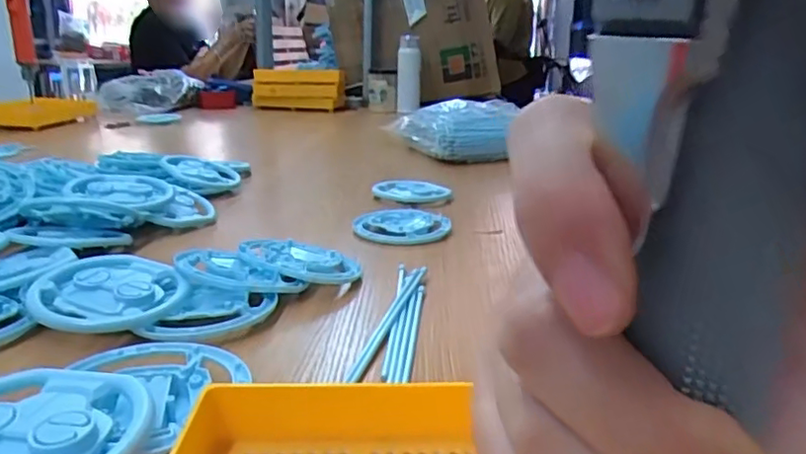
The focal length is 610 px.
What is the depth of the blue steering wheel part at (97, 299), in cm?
43.8
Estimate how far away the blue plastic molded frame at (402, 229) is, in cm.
66.6
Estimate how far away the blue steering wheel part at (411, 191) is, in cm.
80.2
